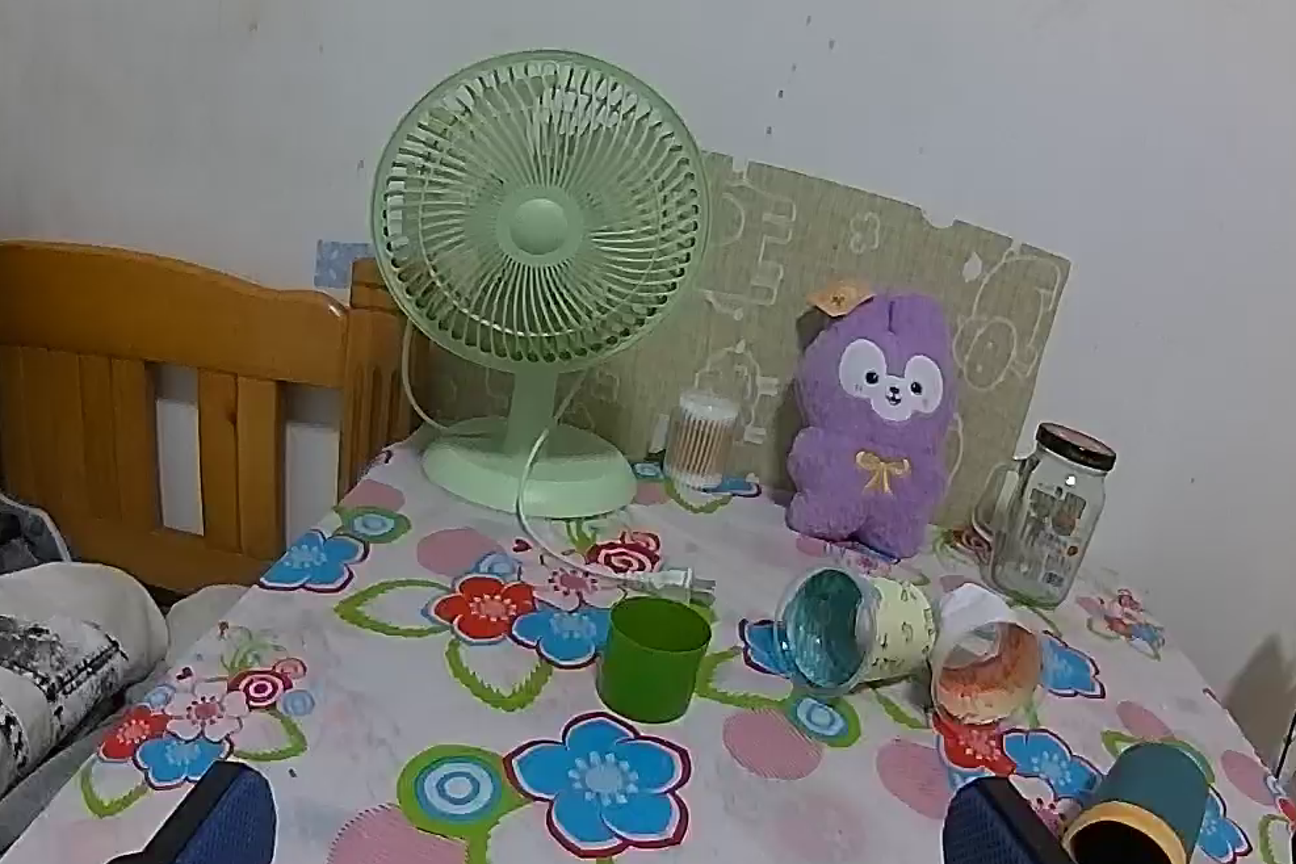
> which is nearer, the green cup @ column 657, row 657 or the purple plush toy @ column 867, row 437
the green cup
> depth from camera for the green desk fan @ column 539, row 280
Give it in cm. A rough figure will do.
49 cm
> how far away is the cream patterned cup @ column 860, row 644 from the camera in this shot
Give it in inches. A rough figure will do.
17 in
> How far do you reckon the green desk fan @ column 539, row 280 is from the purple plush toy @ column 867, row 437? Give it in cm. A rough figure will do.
30 cm
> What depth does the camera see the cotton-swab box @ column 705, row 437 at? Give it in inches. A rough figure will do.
27 in
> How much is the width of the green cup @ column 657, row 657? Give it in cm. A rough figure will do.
5 cm
